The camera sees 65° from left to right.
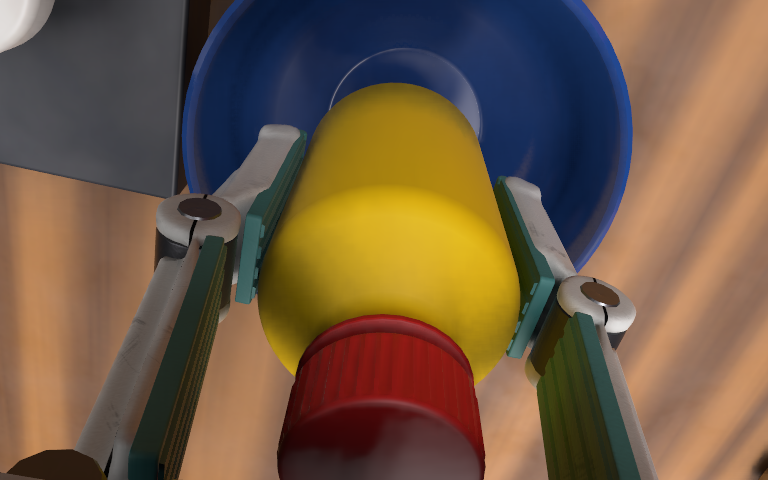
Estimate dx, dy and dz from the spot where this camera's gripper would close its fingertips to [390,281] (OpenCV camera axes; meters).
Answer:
(-0.002, 0.015, -0.057)

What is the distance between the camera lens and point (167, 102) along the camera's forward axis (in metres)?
0.219

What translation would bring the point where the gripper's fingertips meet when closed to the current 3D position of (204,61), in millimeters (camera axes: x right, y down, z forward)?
(-58, -48, 13)

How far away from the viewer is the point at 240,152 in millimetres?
229

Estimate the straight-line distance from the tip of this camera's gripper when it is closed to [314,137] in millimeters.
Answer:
36

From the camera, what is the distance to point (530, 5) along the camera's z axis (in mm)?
195

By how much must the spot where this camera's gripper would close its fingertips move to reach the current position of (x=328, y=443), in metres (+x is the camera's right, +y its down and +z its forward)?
(-0.012, 0.039, -0.079)

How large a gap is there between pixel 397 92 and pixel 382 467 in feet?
0.390

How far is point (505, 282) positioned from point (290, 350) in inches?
1.89

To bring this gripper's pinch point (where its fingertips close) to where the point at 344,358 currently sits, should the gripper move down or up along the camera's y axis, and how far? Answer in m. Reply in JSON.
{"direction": "down", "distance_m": 0.027}

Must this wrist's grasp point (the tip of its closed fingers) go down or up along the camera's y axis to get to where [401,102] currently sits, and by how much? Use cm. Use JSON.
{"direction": "up", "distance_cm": 3.2}

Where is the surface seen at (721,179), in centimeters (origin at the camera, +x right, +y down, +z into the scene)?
(14.6, -2.6, 26.0)

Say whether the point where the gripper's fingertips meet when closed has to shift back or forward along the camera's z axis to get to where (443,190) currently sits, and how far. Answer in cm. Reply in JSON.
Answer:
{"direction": "back", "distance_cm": 4.6}

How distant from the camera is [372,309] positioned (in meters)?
0.113

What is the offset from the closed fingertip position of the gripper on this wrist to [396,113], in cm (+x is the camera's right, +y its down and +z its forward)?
(0.0, -2.7, -0.8)

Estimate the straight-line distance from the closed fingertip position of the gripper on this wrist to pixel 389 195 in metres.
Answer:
0.052

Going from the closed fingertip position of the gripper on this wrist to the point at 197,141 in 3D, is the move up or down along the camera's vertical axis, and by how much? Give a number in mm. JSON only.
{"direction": "up", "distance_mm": 26}

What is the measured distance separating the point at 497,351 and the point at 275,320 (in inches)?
1.93

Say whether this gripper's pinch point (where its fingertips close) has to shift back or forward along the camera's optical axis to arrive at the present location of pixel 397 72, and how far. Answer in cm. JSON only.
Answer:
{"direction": "forward", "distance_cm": 6.2}

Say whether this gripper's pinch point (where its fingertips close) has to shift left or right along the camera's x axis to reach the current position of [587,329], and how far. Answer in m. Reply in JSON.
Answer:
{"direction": "right", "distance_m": 0.038}
